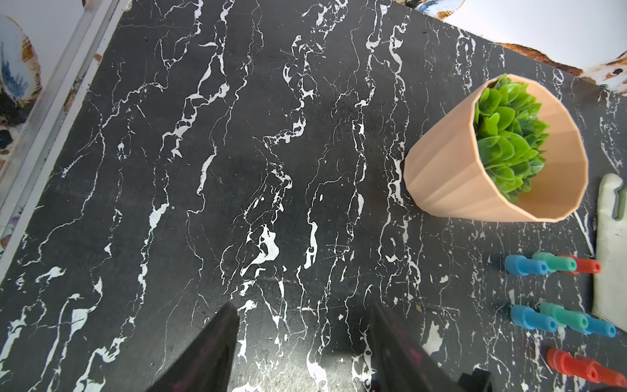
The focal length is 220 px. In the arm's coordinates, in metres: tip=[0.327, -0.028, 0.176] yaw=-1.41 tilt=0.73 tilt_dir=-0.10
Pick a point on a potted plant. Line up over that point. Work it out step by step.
Potted plant: pixel (456, 185)
Where the gripper would land: (275, 273)
Offset right in the picture ≈ 0.166 m
Offset up in the picture ≈ 0.080 m
Picture right, in the arm's axes = (cos(yaw), sin(yaw)) = (cos(-1.41), sin(-1.41)) = (0.160, -0.987)
Picture up, in the arm's axes = (-sin(yaw), cos(yaw)) = (0.987, 0.160)
Move = offset right × picture right + offset up × picture up = 0.166 × (0.160, -0.987) + 0.080 × (0.987, 0.160) = (0.106, -0.151) m
New position = tip + move = (0.327, -0.028) + (0.106, -0.151) = (0.433, -0.179) m
Length of the move = √(0.106² + (-0.151)²) = 0.184 m
Already lined up (within 0.02 m)? 0.184 ≥ 0.02, so no
